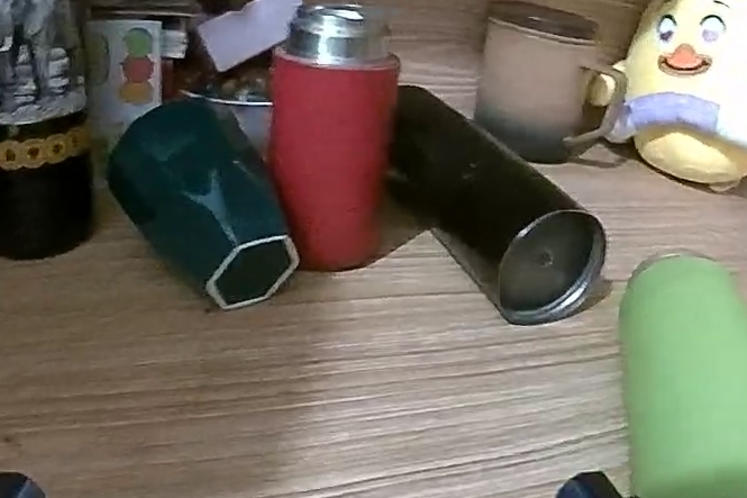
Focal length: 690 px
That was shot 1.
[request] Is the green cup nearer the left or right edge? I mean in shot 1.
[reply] Left.
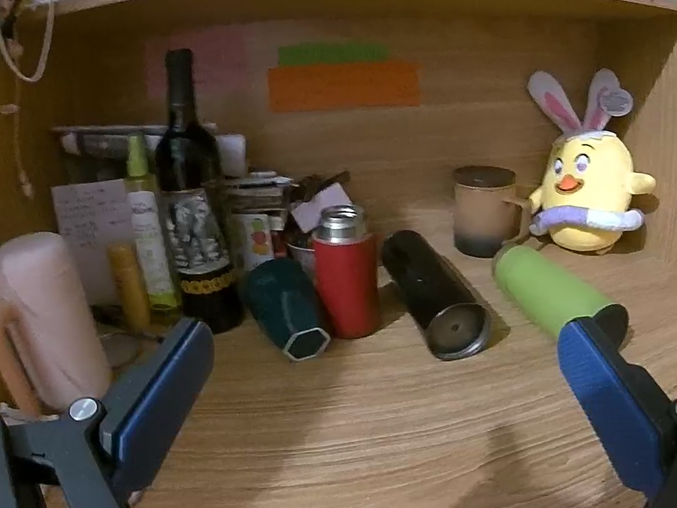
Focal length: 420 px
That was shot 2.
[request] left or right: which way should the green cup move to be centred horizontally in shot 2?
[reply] Left.
